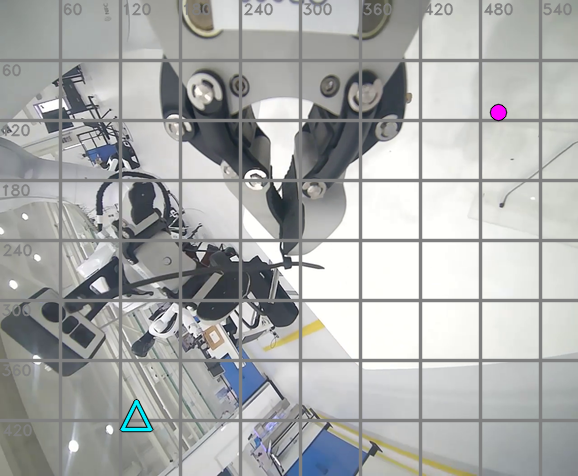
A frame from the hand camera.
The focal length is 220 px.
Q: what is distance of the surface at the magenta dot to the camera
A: roughly 0.19 m
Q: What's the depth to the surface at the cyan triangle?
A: roughly 4.11 m
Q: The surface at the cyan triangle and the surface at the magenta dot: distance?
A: roughly 6.32 m
